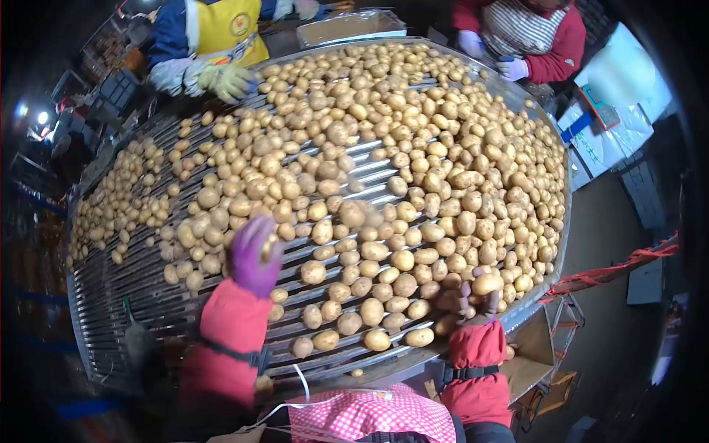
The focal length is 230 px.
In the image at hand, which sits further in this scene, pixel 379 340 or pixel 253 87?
pixel 253 87

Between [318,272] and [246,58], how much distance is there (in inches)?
28.96

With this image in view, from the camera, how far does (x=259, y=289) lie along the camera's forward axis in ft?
1.114

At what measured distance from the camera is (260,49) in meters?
0.614

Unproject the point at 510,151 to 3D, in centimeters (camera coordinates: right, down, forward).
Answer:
(42.6, -19.8, 47.4)

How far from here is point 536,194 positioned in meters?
0.466

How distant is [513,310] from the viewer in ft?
1.349

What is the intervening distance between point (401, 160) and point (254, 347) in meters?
0.499

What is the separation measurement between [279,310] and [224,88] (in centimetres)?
55.8

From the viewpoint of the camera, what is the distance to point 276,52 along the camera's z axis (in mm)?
934

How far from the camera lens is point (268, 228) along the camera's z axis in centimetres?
35.7

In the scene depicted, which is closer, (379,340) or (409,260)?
(379,340)

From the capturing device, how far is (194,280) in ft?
1.442

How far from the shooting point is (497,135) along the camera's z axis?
457mm

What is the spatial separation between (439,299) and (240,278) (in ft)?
1.282

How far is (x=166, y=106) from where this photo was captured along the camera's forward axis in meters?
0.522

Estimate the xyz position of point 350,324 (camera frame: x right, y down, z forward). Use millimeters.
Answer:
(0, 192, 417)

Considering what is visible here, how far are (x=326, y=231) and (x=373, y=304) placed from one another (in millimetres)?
179

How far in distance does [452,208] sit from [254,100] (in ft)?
2.106

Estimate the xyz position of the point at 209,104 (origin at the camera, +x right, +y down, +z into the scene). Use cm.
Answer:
(-45.3, -39.0, 55.3)
